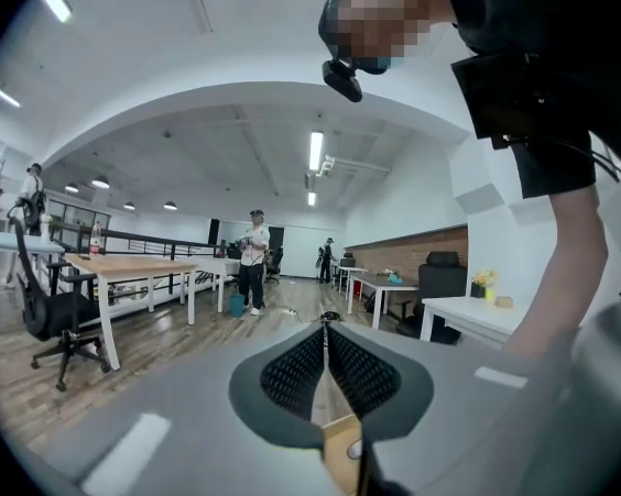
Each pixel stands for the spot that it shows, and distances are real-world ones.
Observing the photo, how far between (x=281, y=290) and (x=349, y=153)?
143.51 inches

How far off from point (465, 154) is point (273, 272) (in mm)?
5214

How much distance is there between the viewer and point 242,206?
5.775 m

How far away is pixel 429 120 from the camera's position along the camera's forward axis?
36.77 inches

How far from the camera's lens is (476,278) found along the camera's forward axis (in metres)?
0.853

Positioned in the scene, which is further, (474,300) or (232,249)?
(232,249)

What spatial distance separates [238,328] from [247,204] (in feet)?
16.020

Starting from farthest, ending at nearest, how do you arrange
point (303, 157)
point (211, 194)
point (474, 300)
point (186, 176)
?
point (211, 194) > point (186, 176) > point (303, 157) > point (474, 300)

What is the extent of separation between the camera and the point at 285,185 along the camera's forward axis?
533.1cm

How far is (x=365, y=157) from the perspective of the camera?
309.6cm

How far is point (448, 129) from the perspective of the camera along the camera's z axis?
3.095 feet

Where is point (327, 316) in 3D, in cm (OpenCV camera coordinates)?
(22.9, 95.7, 223.7)

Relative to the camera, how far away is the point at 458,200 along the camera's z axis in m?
1.141

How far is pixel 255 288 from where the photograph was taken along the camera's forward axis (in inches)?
101.34

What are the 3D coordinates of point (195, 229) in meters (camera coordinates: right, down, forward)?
(-3.977, -0.619, 5.199)

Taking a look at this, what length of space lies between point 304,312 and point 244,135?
12.083 feet

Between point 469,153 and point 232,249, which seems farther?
point 232,249

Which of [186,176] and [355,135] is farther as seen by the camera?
[186,176]

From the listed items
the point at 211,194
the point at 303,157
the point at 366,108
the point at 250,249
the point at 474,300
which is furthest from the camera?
the point at 211,194

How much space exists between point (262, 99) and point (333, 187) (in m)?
3.980

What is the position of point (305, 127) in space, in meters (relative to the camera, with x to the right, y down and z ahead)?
(-0.124, -2.257, 2.701)

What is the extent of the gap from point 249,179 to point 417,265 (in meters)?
5.258

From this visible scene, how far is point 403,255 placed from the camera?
100.97 inches
